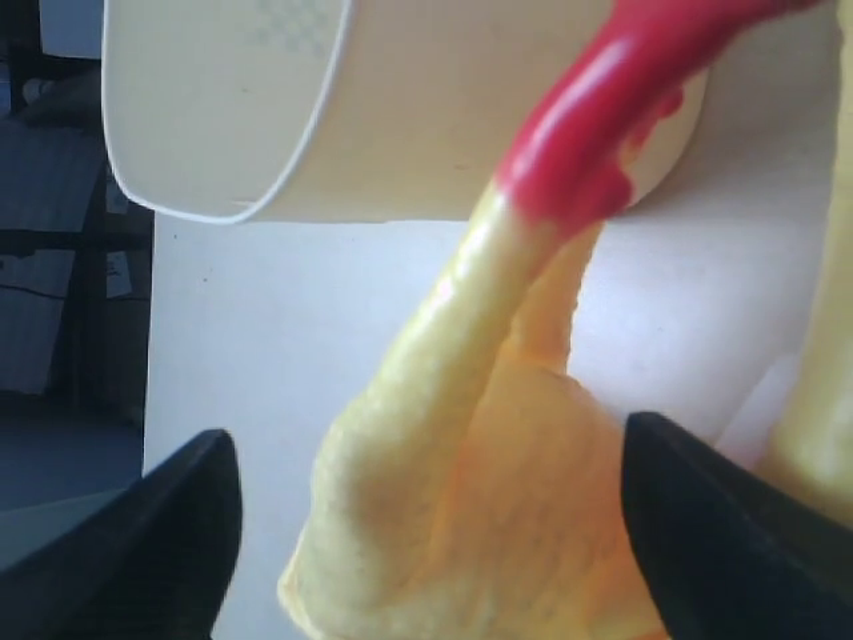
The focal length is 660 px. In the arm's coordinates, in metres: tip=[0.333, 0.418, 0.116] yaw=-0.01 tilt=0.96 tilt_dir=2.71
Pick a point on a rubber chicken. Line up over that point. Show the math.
Rubber chicken: at (467, 516)
Spot straight below the gripper: (433, 477)
Gap right in the picture ≈ 0.014 m
Gap up in the picture ≈ -0.002 m
Picture right, in the arm's axes = (cos(yaw), sin(yaw)) = (cos(-0.01), sin(-0.01)) = (1.000, -0.010)
Picture up, in the arm's axes = (-sin(yaw), cos(yaw)) = (0.010, 1.000)
Move = gap right × picture right + gap up × picture up = 0.014 × (1.000, -0.010) + (-0.002) × (0.010, 1.000) = (0.014, -0.002) m
New position = tip + move = (0.333, 0.418) + (0.014, -0.002) = (0.347, 0.416) m
Distance to move = √(0.014² + (-0.002)²) = 0.014 m
Lined up before the move (within 0.02 m)? 0.014 < 0.02, so yes
